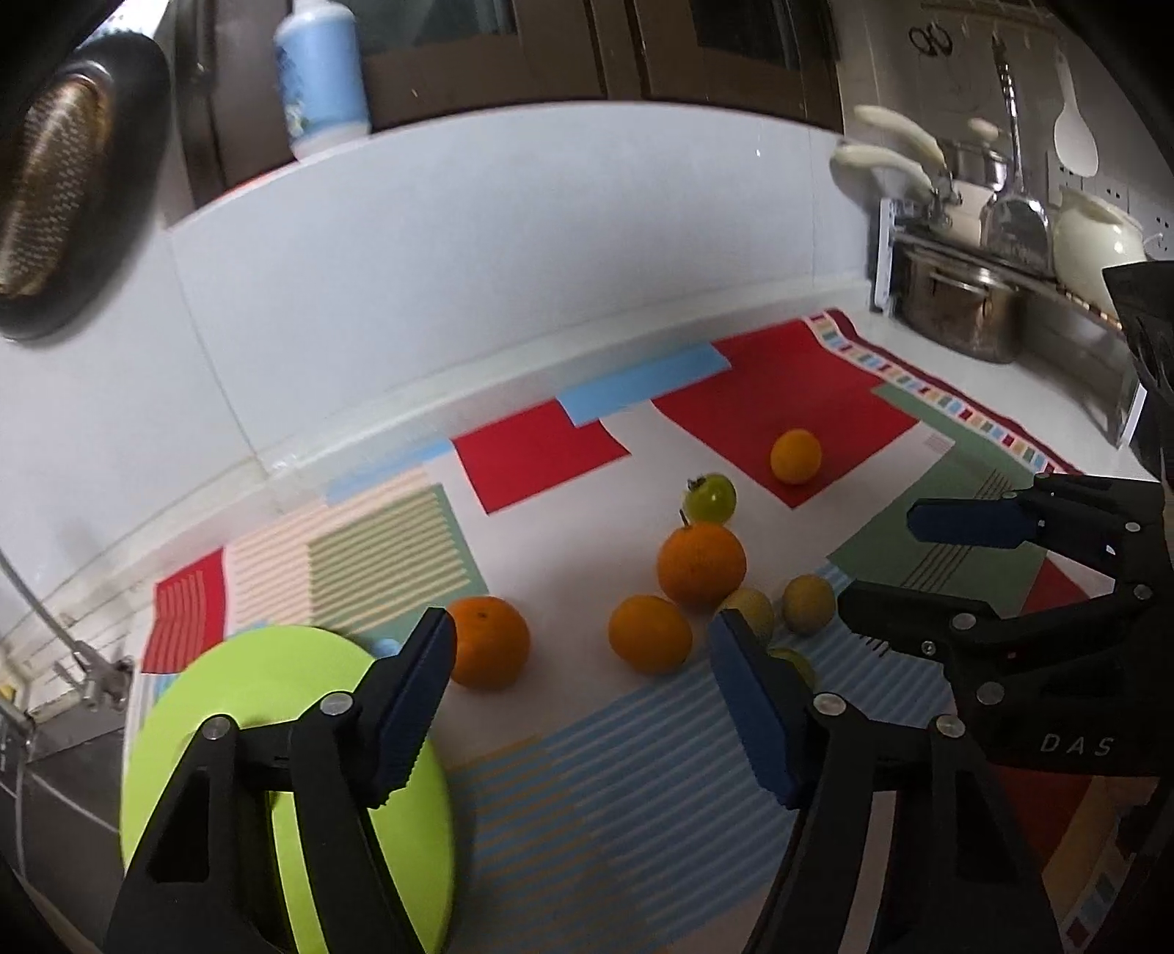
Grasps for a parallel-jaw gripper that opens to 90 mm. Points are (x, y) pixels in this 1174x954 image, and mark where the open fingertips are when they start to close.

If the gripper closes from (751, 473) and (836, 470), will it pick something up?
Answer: Yes

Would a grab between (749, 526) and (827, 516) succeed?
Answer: No

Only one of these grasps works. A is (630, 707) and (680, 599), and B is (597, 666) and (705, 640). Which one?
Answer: B

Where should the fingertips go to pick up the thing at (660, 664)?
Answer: [[604, 617], [696, 685]]

